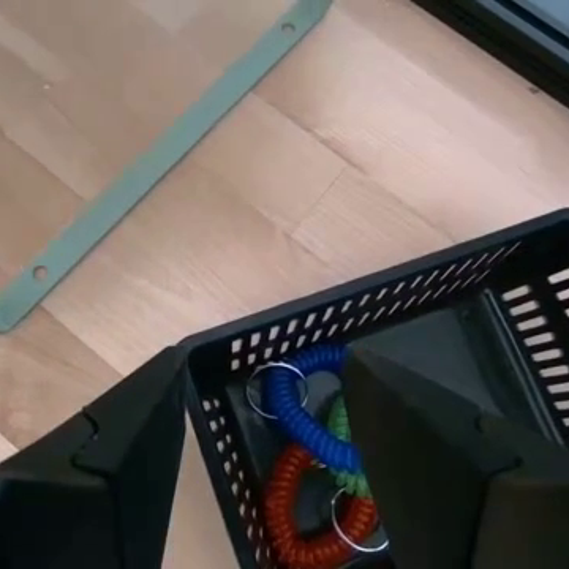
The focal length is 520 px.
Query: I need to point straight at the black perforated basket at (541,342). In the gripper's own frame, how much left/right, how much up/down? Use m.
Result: right by 0.120 meters and down by 0.040 meters
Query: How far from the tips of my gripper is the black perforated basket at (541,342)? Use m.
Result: 0.156 meters
